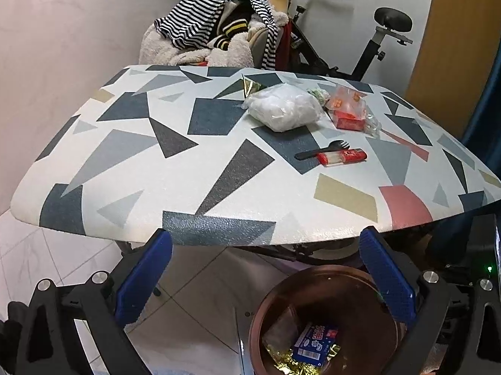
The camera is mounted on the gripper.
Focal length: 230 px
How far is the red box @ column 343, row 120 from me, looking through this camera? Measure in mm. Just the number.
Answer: 413
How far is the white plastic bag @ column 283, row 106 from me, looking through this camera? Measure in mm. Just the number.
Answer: 352
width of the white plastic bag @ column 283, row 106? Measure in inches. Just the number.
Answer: 4
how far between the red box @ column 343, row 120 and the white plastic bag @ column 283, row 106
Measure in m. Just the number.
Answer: 0.13
